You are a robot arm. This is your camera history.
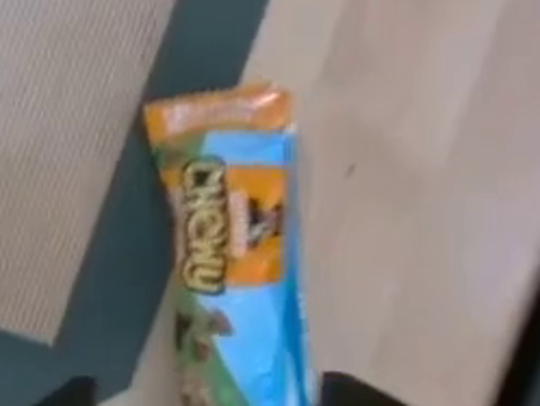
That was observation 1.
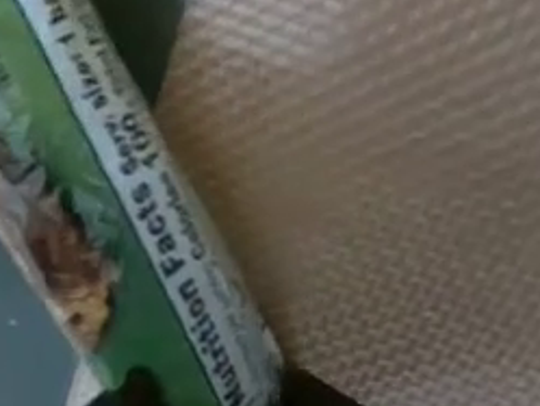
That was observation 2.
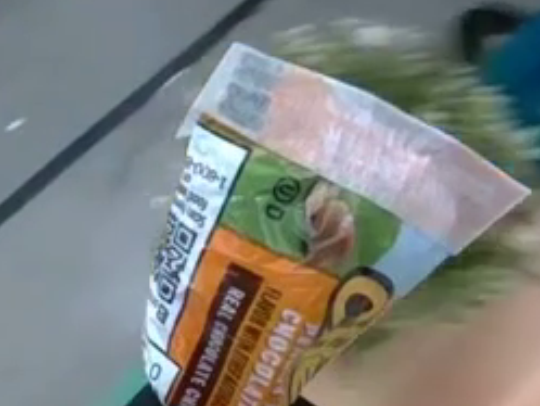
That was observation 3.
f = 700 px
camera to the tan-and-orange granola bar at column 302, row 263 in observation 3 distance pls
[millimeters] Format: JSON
{"value_mm": 75}
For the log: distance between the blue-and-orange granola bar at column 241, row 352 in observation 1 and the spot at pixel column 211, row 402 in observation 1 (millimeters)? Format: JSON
{"value_mm": 15}
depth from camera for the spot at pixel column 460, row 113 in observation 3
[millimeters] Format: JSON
{"value_mm": 370}
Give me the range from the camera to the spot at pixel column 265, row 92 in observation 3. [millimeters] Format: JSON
{"value_mm": 81}
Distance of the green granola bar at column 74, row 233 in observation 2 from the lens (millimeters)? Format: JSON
{"value_mm": 85}
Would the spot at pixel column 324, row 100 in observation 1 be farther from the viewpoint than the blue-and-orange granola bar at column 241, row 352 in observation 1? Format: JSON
{"value": true}
